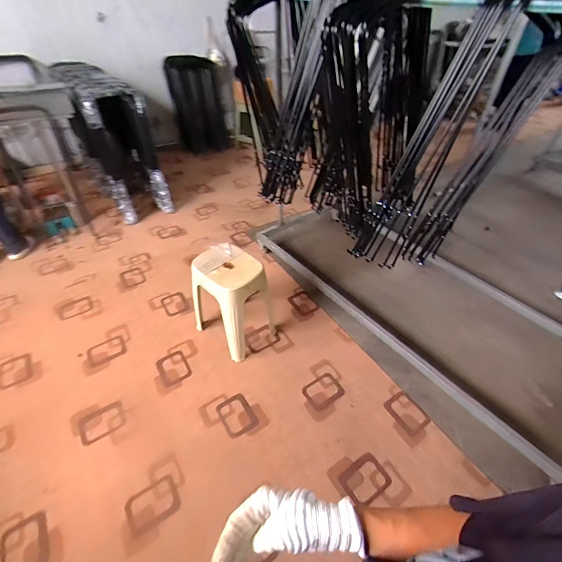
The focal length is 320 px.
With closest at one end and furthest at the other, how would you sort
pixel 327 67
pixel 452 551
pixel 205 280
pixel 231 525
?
1. pixel 452 551
2. pixel 231 525
3. pixel 327 67
4. pixel 205 280

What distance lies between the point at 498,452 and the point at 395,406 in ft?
1.342

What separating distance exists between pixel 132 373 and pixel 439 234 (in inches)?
66.10

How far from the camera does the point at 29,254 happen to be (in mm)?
2303

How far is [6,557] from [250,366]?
1103mm

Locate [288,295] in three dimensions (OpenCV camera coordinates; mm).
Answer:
(53, 101, 2210)

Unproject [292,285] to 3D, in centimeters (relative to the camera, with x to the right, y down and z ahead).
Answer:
(8.2, 3.1, 218.2)

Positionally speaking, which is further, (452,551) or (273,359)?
(273,359)

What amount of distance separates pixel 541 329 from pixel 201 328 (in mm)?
1939

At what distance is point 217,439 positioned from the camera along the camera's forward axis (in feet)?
4.441

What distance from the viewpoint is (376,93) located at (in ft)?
5.408

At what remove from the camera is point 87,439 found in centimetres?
138.2

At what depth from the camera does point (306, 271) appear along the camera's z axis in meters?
2.057

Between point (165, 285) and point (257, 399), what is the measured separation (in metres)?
1.035

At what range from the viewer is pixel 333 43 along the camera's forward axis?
3.598 feet

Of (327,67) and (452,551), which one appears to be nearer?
(452,551)

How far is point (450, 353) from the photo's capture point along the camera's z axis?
1860 mm

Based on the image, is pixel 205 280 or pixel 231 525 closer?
pixel 231 525

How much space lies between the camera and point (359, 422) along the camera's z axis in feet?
4.746

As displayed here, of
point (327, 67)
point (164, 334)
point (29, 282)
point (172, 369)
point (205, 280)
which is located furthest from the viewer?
point (29, 282)

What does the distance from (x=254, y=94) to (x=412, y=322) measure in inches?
61.89

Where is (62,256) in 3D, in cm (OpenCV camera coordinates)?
(-157.3, -17.6, 229.9)

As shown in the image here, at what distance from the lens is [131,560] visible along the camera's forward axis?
1.106m
